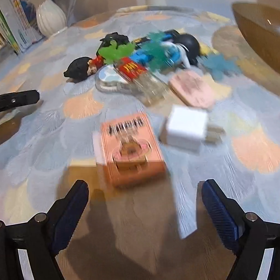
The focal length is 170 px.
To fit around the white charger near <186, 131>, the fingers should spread 3.6 cm.
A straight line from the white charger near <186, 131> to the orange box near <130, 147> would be 4.2 cm long.
